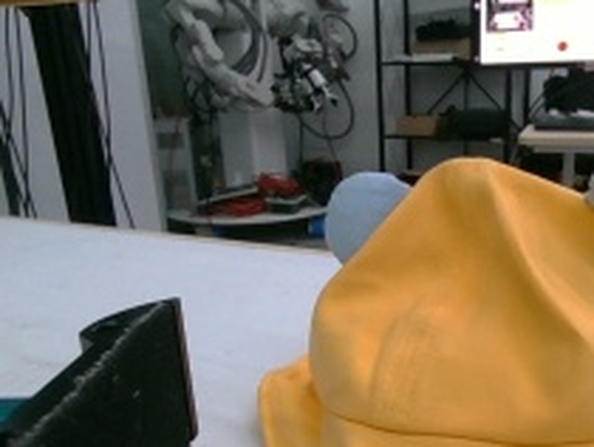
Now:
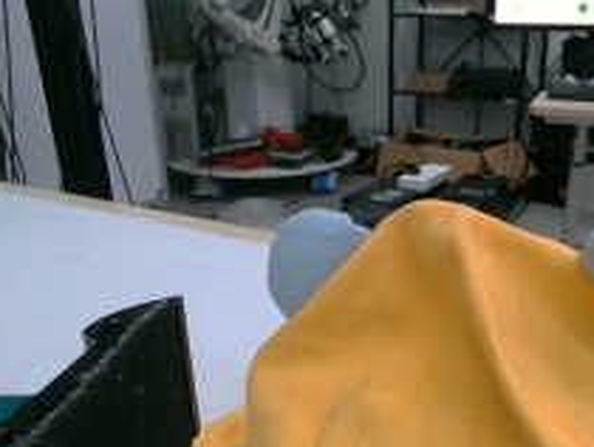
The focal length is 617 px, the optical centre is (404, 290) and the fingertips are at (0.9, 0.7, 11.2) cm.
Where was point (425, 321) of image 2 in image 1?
[463, 254]
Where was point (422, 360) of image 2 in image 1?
[463, 284]
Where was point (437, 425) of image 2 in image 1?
[480, 325]
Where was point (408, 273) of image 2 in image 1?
[446, 215]
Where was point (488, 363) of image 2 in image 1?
[521, 273]
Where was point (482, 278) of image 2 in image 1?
[511, 212]
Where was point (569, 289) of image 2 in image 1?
[580, 223]
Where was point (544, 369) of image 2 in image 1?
[565, 283]
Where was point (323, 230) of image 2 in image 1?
[373, 187]
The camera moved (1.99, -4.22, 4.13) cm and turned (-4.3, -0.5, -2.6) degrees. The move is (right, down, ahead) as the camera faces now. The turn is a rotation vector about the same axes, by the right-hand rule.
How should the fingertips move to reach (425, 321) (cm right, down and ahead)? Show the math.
Match in image 1: (463, 254)
Lens distortion: small
With the camera's turn undone = (463, 254) rotated by (4.3, 0.5, 2.6) degrees = (472, 210)
Parallax in y = 210 - 321 = -111 px
Pixels from centre = 210 - 290 = -80 px
Depth = (focal length × move down - pixels from centre × move ahead) / parallax = (617 × (-4.22) - (-80) × 4.13) / (-111) = (-2603.74 - (-330.4)) / (-111) = -2273.34 / (-111) = 20.5 cm
Right of the camera = (x - centre x) × depth / focal length = (425 - 404) × 20.5 / 617 = 0.7 cm
Down from the camera = (y - centre y) × depth / focal length = (321 - 290) × 20.5 / 617 = 1.0 cm
From the fingertips = (right, down, depth) - fingertips = (0.7, 1.0, 20.5) - (0.9, 0.7, 11.2) = (-0.2, 0.3, 9.3) cm
Between the fingers? no
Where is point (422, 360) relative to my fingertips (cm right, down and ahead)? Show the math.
Match in image 1: (463, 284)
Lens distortion: small
With the camera's turn undone = (463, 284) rotated by (4.3, 0.5, 2.6) degrees = (470, 240)
Parallax in y = 240 - 360 = -120 px
Pixels from centre = 240 - 290 = -50 px
Depth = (focal length × move down - pixels from centre × move ahead) / parallax = (617 × (-4.22) - (-50) × 4.13) / (-120) = (-2603.74 - (-206.5)) / (-120) = -2397.24 / (-120) = 20.0 cm
Right of the camera = (x - centre x) × depth / focal length = (422 - 404) × 20.0 / 617 = 0.6 cm
Down from the camera = (y - centre y) × depth / focal length = (360 - 290) × 20.0 / 617 = 2.3 cm
From the fingertips = (right, down, depth) - fingertips = (0.6, 2.3, 20.0) - (0.9, 0.7, 11.2) = (-0.3, 1.6, 8.8) cm
Between the fingers? no
